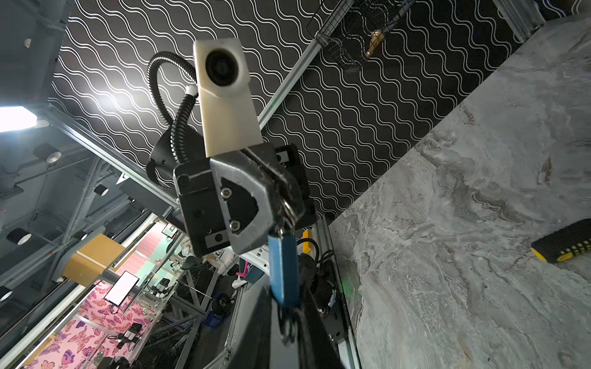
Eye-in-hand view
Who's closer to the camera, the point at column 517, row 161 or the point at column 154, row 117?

Looking at the point at column 517, row 161 and the point at column 154, row 117, what sits nearer the lens is the point at column 517, row 161.

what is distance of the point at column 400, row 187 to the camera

The point at column 400, row 187 has a depth from the camera of 54.6 cm.

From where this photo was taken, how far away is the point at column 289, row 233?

Along the camera's viewing axis, the point at column 289, row 233 is 7.8 cm out.

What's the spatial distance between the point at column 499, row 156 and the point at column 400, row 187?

The segment joining the point at column 499, row 156 and the point at column 400, row 187 has a length of 19.5 cm.

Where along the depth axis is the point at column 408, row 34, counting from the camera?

The distance between the camera and the point at column 408, row 34 comes out to 55.7 cm.

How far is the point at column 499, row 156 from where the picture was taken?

The camera is separated from the point at column 499, row 156 by 38.6 cm.

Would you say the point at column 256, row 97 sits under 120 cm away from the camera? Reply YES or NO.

YES

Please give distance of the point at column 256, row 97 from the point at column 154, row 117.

Going straight from the point at column 256, row 97 to the point at column 154, row 117 covers 32.7 cm.

